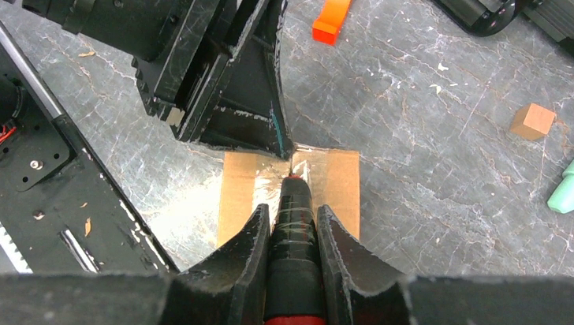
**Question:** How far back from the lens is point (527, 144) (cm)? Just the number.
**Answer:** 34.4

**Question:** Out of point (323, 255) and point (57, 60), which is closer in?
**Answer:** point (323, 255)

**Question:** So how far away from us is point (209, 26) in this picture (cm)? Just the number.
**Answer:** 16.6

**Question:** Looking at this photo, what's the depth of point (456, 192) (cm)? Just the number.
**Answer:** 34.2

